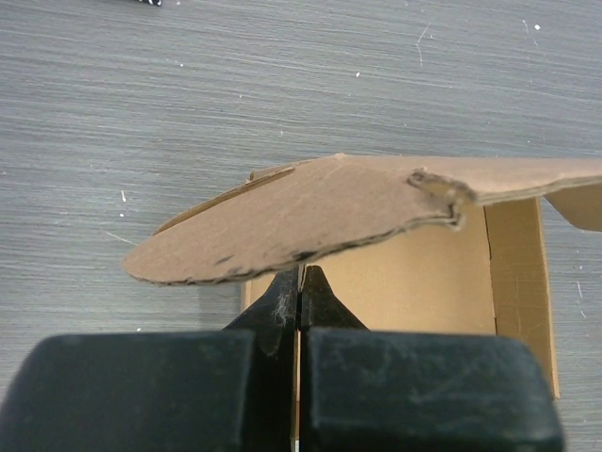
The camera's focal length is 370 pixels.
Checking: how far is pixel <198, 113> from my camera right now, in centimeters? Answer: approximately 36 cm
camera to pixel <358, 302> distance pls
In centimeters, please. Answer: approximately 35 cm
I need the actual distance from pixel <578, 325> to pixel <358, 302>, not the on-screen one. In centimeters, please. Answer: approximately 25 cm
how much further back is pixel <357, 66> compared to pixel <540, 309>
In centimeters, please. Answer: approximately 9 cm
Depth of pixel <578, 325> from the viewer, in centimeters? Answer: approximately 39 cm
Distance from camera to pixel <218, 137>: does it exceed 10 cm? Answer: yes
